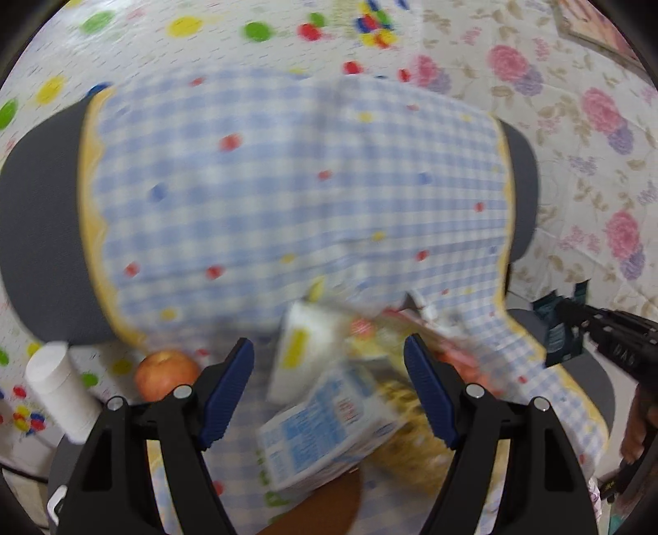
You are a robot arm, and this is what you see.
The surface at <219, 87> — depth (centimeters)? 16.9
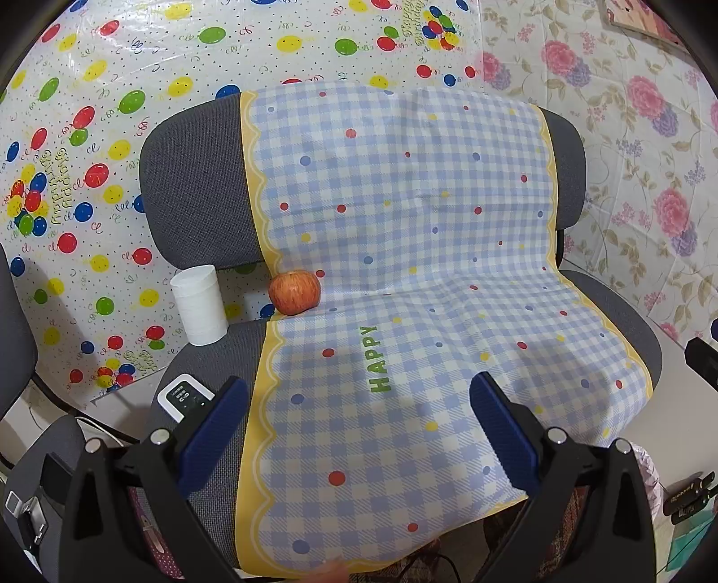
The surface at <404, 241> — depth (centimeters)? 45.3
